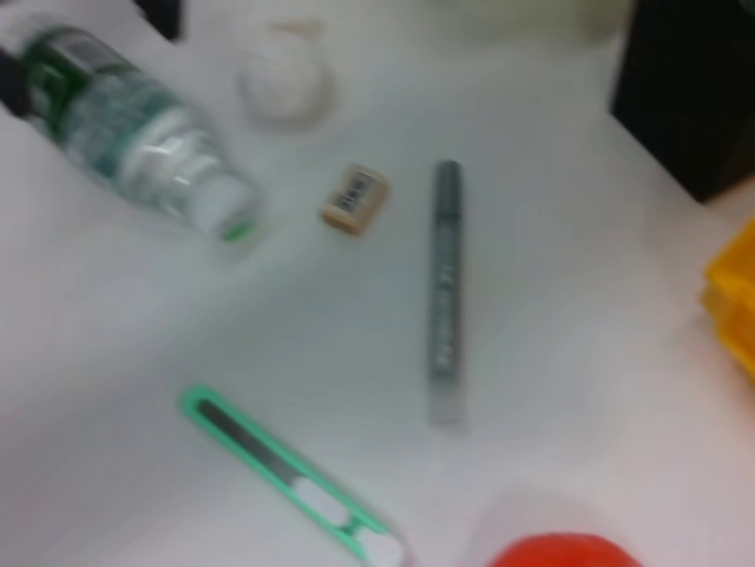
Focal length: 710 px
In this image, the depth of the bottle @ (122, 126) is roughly 34.4 cm.
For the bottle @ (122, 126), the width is 5.7 cm.
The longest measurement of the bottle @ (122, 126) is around 16.5 cm.
